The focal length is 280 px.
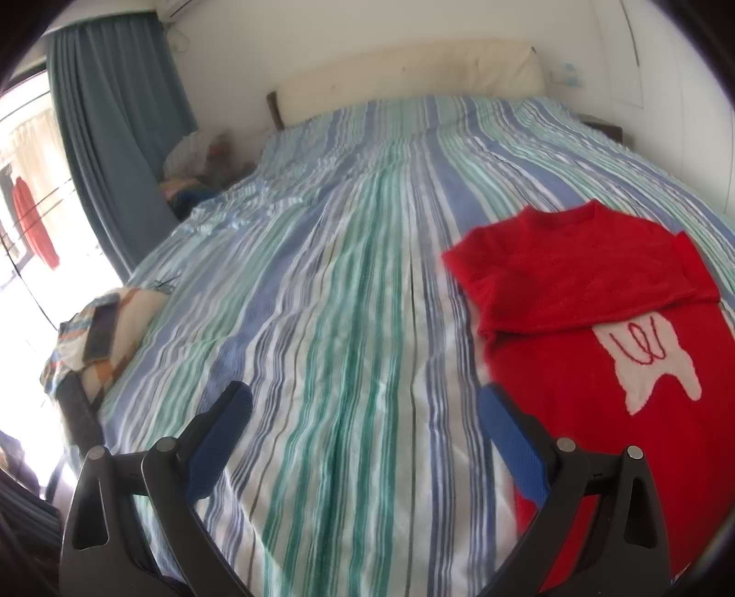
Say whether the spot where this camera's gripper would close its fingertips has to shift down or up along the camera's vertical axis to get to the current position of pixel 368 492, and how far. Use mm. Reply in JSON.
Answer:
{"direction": "down", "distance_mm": 101}

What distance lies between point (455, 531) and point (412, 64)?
1.808 m

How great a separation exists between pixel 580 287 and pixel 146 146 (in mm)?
2370

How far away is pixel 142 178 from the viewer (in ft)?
4.157

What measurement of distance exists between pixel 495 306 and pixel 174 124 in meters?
2.519

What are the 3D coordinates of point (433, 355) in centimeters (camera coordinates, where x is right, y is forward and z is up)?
(6.4, 25.3, -4.6)

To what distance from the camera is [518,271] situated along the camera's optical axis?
0.290 m

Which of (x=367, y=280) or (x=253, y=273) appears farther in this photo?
(x=253, y=273)

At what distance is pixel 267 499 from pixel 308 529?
0.144 feet

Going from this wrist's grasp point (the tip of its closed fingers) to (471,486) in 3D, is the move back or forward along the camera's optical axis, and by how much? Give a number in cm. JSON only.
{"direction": "forward", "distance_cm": 2.7}

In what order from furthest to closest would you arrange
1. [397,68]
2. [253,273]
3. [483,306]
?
1. [397,68]
2. [253,273]
3. [483,306]

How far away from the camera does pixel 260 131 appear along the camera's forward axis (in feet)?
5.626

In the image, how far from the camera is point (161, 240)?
4.721ft

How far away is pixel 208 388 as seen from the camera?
291 millimetres

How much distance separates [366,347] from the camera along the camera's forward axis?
0.918ft

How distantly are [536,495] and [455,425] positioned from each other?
0.148 m

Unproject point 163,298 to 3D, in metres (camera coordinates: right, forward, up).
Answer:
(-0.425, 0.496, 0.013)

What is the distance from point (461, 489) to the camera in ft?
0.517

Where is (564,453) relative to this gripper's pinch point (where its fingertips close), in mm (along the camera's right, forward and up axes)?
(58, -73, -8)

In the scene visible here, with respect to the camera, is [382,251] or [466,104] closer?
[382,251]

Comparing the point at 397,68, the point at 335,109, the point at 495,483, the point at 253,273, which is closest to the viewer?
the point at 495,483

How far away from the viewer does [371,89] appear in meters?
1.276

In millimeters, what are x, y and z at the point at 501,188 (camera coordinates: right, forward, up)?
(264, 466, 223)

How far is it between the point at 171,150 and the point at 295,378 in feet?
7.452

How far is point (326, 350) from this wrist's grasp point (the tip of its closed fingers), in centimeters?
16.4

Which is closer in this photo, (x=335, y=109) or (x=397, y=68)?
(x=397, y=68)

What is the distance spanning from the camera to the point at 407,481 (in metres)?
0.173
